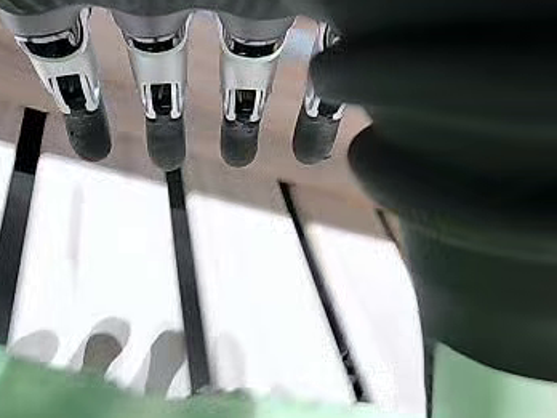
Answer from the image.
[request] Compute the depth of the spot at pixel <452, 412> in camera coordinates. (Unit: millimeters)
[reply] 78 millimeters.
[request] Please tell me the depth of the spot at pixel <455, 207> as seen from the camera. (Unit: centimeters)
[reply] 6.3 centimeters.
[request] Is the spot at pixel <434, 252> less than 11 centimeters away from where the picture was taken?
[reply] Yes.
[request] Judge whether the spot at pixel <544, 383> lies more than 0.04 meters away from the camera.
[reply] Yes.
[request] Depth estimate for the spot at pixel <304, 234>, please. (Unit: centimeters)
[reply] 30.4 centimeters.
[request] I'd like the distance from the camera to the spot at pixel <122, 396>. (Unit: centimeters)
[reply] 17.0 centimeters.
